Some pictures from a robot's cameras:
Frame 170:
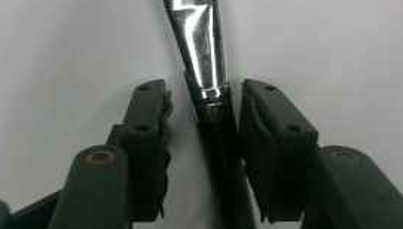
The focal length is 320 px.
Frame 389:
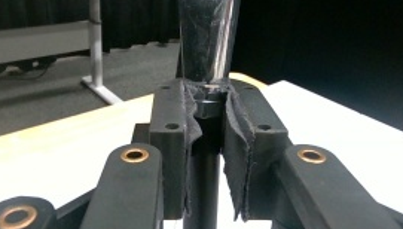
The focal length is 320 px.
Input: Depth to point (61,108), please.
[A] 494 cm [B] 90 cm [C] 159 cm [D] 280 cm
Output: [C] 159 cm
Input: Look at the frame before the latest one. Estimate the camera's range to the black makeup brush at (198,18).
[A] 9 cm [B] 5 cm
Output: [A] 9 cm
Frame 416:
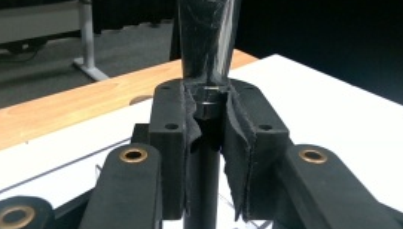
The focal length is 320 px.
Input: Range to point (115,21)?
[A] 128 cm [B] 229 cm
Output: [B] 229 cm
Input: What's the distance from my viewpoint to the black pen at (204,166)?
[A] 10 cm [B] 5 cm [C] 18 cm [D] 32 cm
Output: [A] 10 cm
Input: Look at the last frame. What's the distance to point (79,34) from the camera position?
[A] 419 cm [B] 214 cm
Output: [B] 214 cm
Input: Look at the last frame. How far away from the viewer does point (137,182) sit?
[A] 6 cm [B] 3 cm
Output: [A] 6 cm
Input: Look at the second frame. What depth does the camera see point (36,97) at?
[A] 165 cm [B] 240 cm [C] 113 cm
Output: [A] 165 cm
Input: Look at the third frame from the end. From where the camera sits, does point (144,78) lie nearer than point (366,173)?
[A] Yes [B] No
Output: [B] No
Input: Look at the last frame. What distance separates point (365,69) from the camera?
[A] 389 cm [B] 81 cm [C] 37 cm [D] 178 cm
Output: [B] 81 cm
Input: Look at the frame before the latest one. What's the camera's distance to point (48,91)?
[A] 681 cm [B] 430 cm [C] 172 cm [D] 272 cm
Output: [C] 172 cm
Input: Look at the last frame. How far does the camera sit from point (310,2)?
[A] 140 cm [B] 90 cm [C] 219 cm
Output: [B] 90 cm
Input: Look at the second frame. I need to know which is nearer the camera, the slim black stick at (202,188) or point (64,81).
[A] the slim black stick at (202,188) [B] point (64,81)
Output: [A] the slim black stick at (202,188)
